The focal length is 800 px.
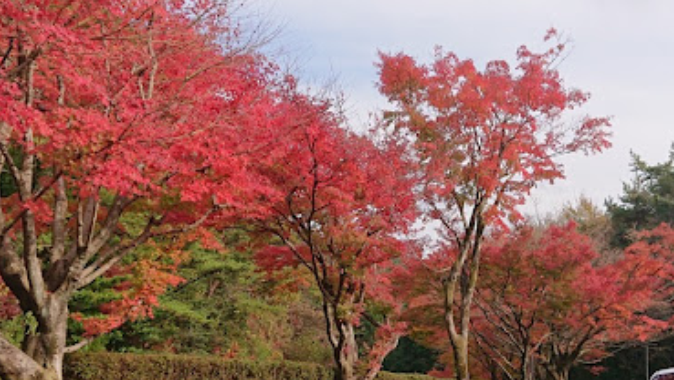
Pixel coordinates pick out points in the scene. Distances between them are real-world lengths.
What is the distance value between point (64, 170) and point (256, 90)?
2528 millimetres

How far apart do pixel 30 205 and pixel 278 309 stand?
13346mm

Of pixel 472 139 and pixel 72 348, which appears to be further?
pixel 472 139

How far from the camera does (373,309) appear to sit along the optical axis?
1808cm

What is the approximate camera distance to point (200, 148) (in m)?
9.09

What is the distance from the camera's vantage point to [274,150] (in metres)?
10.9

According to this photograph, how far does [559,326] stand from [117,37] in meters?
16.4

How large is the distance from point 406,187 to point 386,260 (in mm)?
1320

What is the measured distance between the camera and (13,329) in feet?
52.3

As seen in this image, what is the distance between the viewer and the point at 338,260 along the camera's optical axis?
1367cm

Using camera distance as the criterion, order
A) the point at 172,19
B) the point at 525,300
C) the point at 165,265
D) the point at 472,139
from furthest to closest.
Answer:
the point at 525,300
the point at 472,139
the point at 165,265
the point at 172,19

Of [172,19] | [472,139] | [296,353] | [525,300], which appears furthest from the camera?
[296,353]

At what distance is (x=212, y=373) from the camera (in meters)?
12.1

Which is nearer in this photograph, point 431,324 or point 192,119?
point 192,119

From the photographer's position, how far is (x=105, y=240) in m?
9.80

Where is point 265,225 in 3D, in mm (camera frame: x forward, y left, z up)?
(13141, 1156, -588)

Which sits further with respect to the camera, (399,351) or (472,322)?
(399,351)

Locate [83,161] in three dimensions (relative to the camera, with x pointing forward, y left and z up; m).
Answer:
(8.27, 2.57, 0.28)

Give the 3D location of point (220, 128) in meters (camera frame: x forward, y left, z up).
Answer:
(9.50, 1.37, 0.71)

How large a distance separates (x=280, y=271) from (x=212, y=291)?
6.53 meters

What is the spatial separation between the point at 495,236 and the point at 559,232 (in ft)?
5.16

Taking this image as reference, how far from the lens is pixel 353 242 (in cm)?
1316

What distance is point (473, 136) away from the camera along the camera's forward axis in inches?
641
